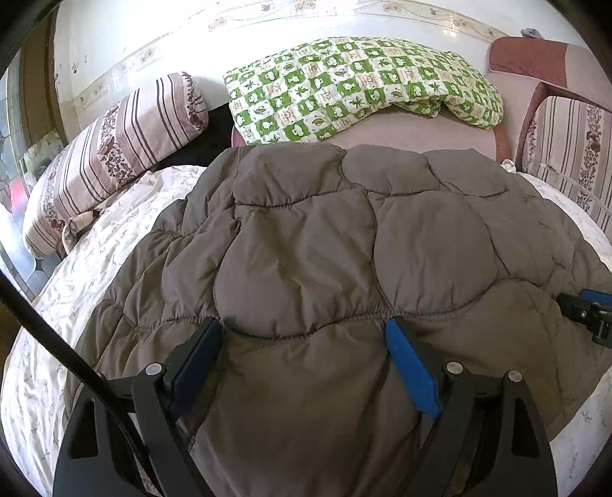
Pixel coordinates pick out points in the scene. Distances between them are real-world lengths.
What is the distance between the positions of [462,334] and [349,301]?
6.1 centimetres

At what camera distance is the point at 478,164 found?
0.19 m

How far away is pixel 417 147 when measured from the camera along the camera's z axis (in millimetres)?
466

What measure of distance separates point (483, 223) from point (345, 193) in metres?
0.10

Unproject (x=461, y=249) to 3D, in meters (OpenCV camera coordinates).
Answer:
(0.092, -0.004, 0.116)

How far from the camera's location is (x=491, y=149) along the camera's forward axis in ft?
1.47

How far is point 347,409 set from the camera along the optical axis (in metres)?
0.08

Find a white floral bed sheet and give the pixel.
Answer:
(95,268)

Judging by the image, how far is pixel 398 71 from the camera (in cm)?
34.0

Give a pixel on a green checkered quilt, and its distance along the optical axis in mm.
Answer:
(364,85), 360 mm

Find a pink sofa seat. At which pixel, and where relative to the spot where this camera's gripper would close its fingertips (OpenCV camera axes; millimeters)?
(421, 130), offset (275, -329, 319)

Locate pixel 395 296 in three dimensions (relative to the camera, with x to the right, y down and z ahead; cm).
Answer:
(4.7, 2.1, 11.4)

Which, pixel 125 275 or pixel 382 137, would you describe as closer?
pixel 125 275

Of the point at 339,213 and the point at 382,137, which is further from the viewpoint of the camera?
the point at 382,137

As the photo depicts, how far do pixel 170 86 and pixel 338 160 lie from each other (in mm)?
560

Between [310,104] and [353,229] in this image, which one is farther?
[310,104]

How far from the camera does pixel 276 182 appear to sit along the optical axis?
174 millimetres

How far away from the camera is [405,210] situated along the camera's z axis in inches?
5.65

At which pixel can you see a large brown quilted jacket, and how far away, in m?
(324, 248), 0.131 m

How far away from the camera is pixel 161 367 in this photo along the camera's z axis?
0.214 ft

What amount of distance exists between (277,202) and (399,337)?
120 mm
